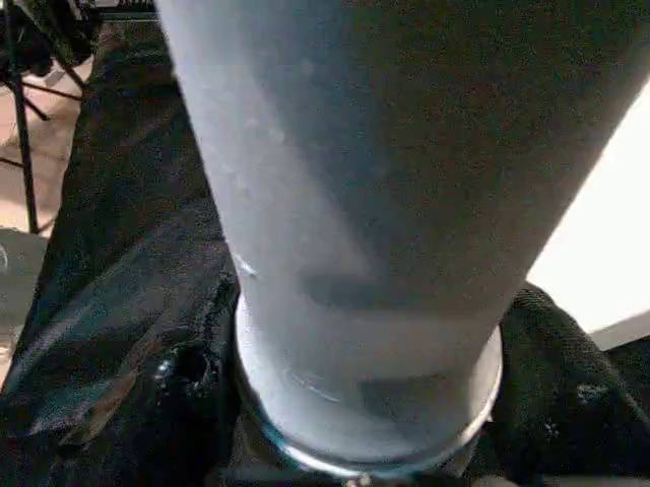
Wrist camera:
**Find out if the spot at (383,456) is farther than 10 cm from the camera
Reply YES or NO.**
NO

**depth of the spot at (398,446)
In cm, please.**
7.4

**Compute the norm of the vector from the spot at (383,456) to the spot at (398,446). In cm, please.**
0.3

